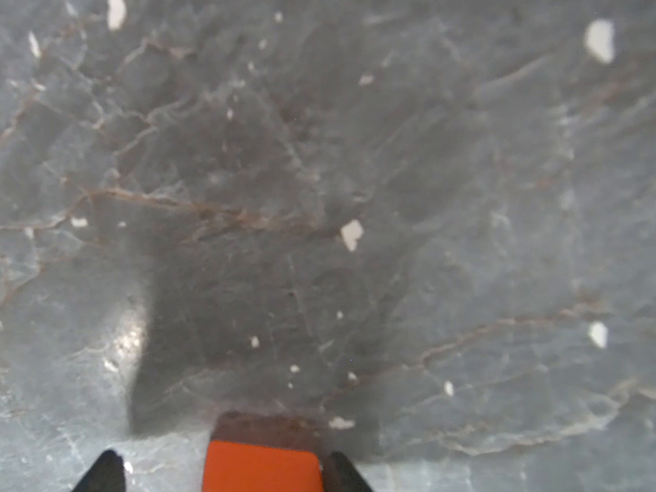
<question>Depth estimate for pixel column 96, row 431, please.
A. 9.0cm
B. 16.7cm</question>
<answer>A. 9.0cm</answer>
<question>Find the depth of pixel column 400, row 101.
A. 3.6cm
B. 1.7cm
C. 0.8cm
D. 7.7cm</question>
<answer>D. 7.7cm</answer>
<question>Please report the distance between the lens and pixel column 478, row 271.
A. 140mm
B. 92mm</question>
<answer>B. 92mm</answer>
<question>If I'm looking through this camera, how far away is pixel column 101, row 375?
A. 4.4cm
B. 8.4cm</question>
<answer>B. 8.4cm</answer>
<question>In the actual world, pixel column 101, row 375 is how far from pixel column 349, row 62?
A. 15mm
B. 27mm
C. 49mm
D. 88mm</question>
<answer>D. 88mm</answer>
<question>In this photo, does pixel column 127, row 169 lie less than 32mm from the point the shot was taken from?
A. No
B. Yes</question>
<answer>A. No</answer>
